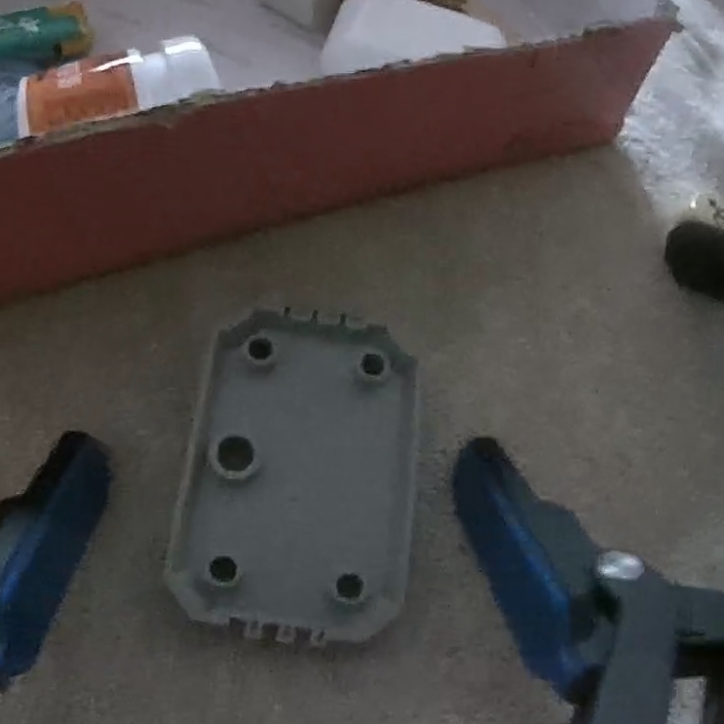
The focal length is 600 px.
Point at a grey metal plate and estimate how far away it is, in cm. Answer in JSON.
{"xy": [291, 529], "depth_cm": 10.3}
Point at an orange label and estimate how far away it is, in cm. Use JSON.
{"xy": [69, 94], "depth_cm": 11.3}
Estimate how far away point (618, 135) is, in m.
0.170
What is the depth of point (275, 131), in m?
0.115
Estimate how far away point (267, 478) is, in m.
0.108
